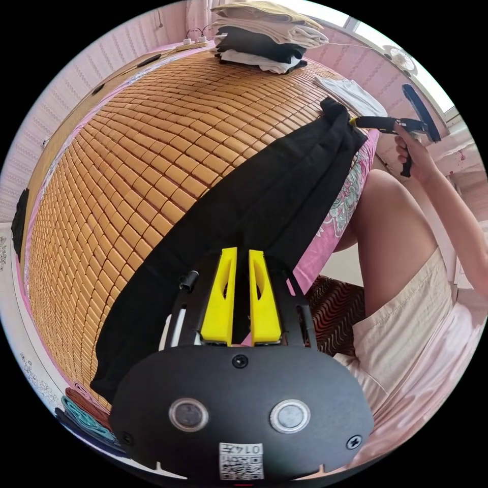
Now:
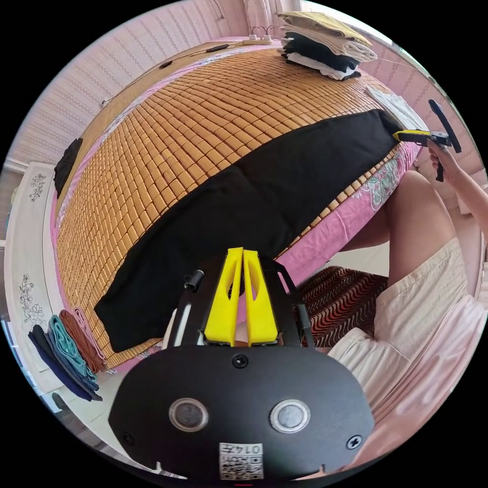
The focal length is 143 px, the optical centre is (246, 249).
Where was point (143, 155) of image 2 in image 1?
[72, 226]
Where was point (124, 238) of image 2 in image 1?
[87, 326]
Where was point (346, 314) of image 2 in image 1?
[325, 333]
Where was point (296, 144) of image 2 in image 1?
[232, 186]
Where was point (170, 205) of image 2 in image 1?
[112, 295]
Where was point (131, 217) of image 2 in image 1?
[84, 305]
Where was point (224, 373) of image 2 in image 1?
on the gripper
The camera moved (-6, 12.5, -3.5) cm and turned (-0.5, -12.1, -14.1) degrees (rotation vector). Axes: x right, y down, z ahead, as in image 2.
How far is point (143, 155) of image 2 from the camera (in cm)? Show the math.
Match in image 1: (72, 226)
Lens distortion: too large to triangulate
Estimated depth: about 32.2 cm
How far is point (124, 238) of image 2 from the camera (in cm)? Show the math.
Match in image 1: (87, 326)
Lens distortion: too large to triangulate
Estimated depth: about 30.4 cm
